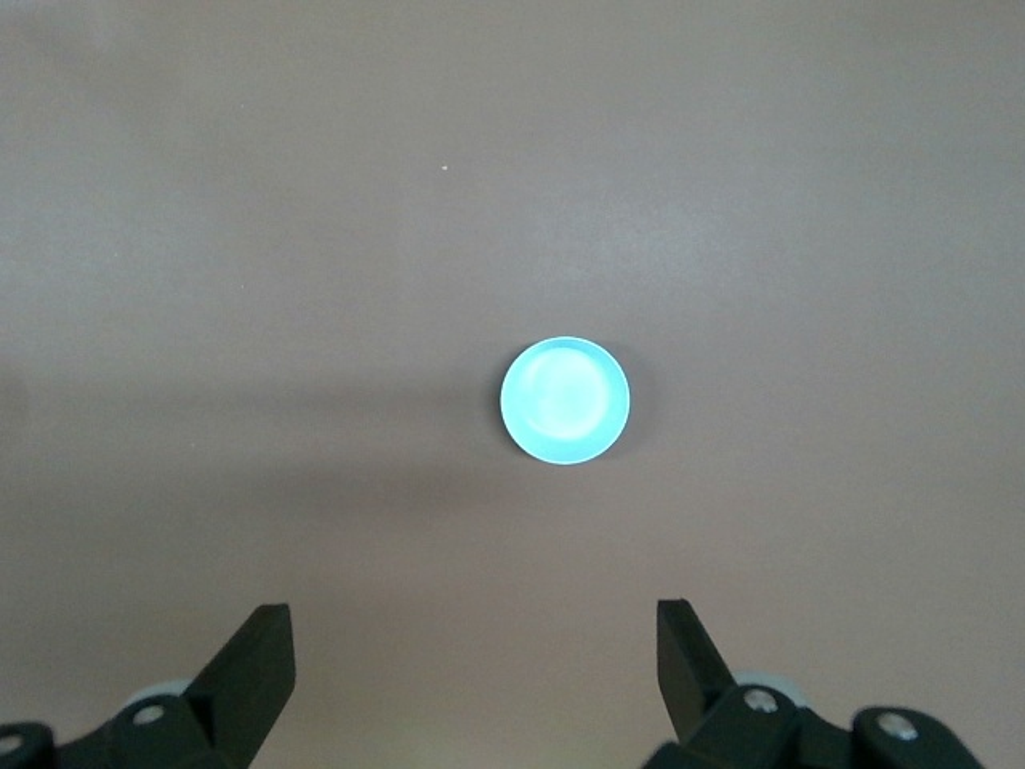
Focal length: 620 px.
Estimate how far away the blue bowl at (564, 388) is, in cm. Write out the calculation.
Physical span ≈ 12.3 cm
Edges: (500, 400), (628, 400)
Span in pixels = 628 - 500 = 128 px
Distance from the camera = focal length * physical span / span in pixels = 620 * 12.3 / 128 = 59.6 cm
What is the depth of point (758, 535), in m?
0.634
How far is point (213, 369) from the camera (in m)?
0.627
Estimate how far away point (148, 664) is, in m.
0.672
